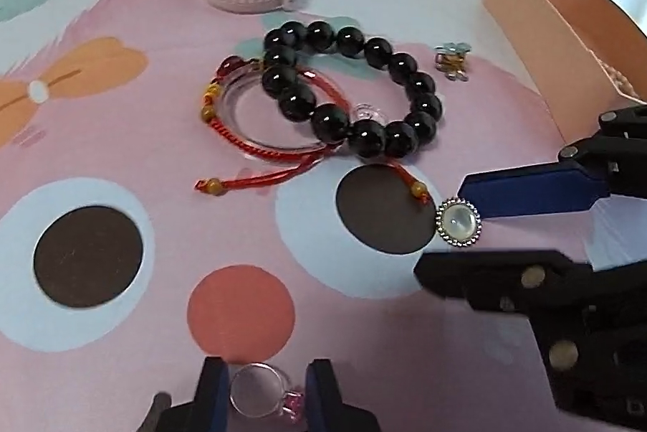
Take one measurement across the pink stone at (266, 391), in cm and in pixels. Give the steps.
Real span ≈ 1.6 cm
Endpoints: (265, 418), (268, 365)
Span in pixels = √((268 - 265)² + (418 - 365)²) = 53 px
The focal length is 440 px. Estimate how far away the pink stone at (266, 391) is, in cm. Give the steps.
Distance = focal length · real span / span in pixels = 440 · 1.6 / 53 = 13.3 cm
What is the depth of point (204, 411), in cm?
9.4
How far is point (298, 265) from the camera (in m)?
0.149
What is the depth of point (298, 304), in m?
0.143
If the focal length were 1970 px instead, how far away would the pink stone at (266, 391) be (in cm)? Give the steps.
Distance = focal length · real span / span in pixels = 1970 · 1.6 / 53 = 59.5 cm
